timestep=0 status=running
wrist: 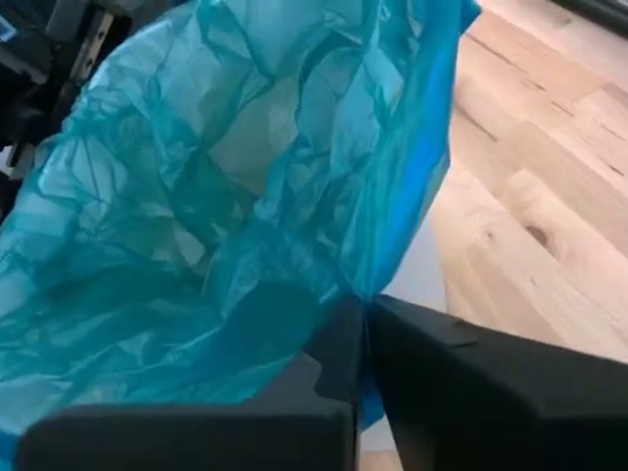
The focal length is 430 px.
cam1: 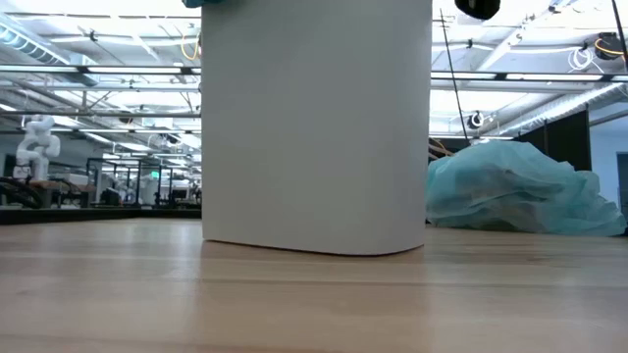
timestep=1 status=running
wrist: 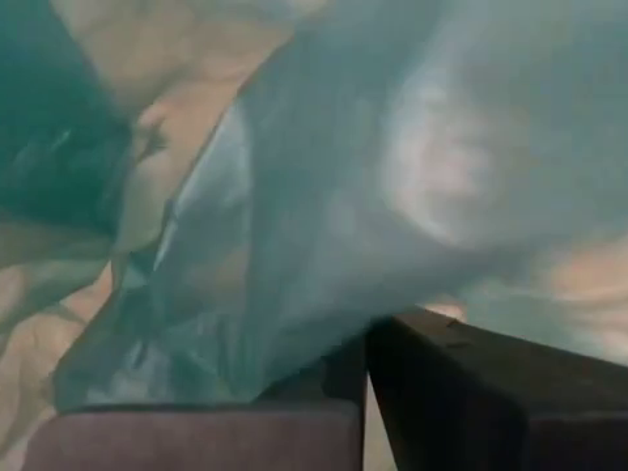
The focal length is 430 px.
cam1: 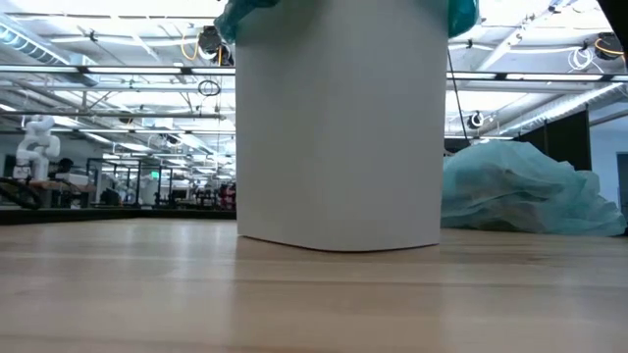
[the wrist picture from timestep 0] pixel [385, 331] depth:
8.2 cm
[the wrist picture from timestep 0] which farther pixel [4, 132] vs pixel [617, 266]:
pixel [617, 266]
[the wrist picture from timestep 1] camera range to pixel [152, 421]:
3.6 cm
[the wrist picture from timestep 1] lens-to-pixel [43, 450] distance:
3.7 cm
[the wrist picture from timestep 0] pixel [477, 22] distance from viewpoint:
56.4 cm
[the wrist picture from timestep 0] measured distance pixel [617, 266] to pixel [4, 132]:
47.7 cm
